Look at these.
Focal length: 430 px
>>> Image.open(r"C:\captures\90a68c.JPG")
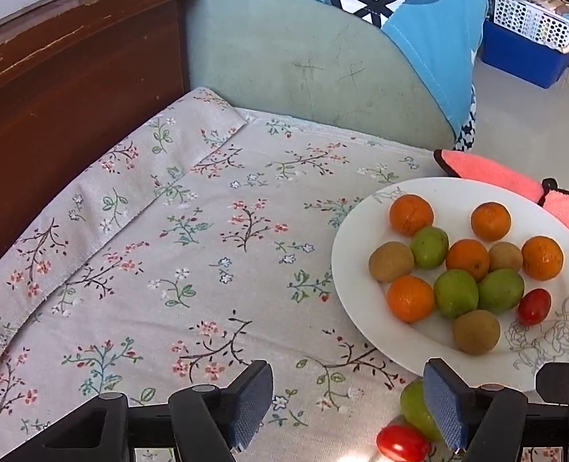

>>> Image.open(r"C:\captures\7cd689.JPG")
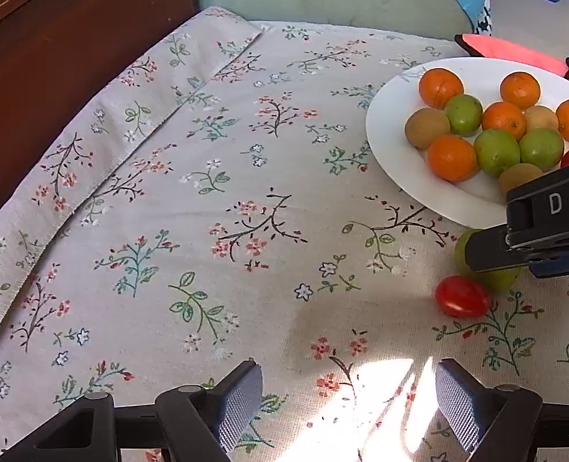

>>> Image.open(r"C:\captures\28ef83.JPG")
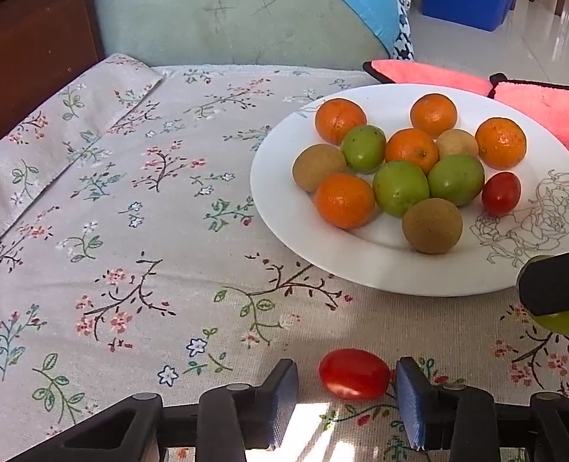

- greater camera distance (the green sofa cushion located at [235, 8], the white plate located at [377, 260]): The green sofa cushion.
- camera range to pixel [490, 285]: 0.175m.
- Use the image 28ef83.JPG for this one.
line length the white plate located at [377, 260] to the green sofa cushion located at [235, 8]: 0.317m.
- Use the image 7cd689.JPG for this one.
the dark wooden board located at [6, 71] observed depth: 0.238m.
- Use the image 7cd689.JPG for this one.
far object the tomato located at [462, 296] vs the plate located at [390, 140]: The plate.
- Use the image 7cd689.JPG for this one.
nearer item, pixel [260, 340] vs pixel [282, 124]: Pixel [260, 340].
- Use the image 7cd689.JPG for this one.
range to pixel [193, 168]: 0.297m.
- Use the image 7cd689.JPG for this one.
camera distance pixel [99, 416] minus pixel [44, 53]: -0.186m.
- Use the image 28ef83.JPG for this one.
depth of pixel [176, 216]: 0.252m.
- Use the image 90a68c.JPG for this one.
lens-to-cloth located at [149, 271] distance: 0.306m.
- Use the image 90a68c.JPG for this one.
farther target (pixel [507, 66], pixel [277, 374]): Pixel [507, 66].
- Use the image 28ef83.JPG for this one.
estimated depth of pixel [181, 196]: 0.267m.
